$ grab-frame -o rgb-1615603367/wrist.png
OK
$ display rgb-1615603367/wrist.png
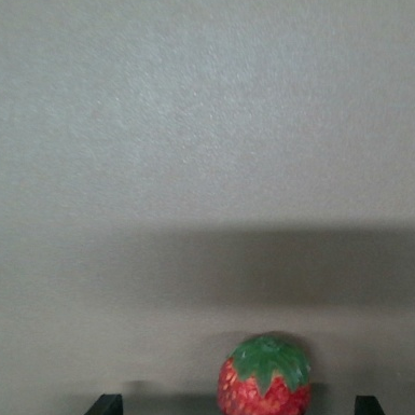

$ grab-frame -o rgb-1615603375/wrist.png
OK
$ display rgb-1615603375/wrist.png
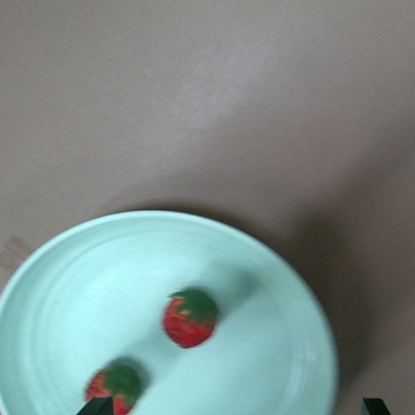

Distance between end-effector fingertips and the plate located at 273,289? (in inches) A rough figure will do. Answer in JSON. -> {"value_in": 3}
